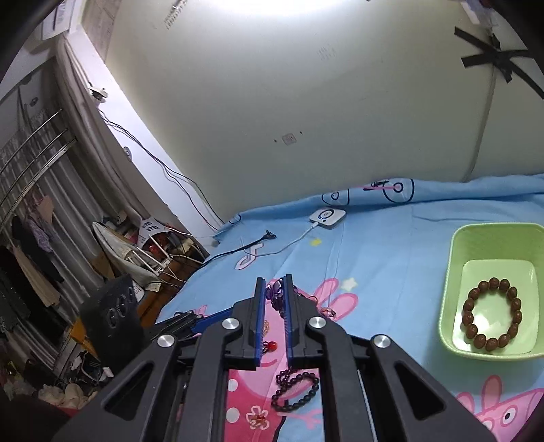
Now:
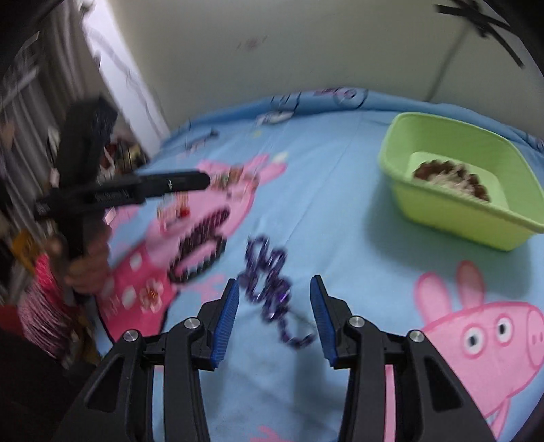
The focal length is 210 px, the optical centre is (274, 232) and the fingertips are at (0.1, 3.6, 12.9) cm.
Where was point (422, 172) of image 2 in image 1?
[470, 302]
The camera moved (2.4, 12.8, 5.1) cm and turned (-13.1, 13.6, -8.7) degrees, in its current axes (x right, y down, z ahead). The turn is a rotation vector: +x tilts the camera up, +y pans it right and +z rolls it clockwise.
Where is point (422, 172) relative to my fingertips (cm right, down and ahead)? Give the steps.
Same point in image 1: (470, 302)
Lens distortion: too large to triangulate
Depth by eye ≈ 16.3 cm
Right of the camera ≈ 14.7 cm
Down from the camera ≈ -5.9 cm
From the fingertips = (right, down, depth) − fingertips = (14.7, -5.9, 16.3) − (0.1, 3.6, 12.9) = (14.6, -9.5, 3.4) cm
Would closing now pinch that exact spot? no
